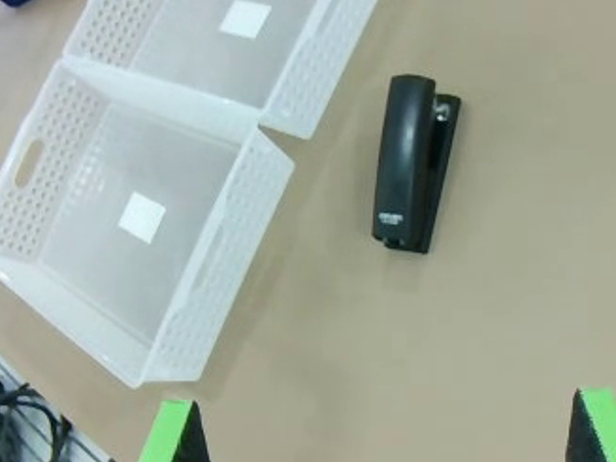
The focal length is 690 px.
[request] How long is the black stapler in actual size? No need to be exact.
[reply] 113 mm
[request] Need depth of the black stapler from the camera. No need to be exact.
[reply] 448 mm
